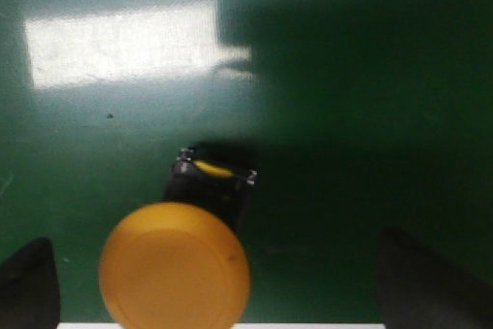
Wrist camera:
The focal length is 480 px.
[request] Is the yellow button @ (175, 272) sitting left or right of the fingertips?
[reply] left
[request] How far from the camera would you say the yellow button @ (175, 272) is? Roughly is fine.
[reply] 0.13 m
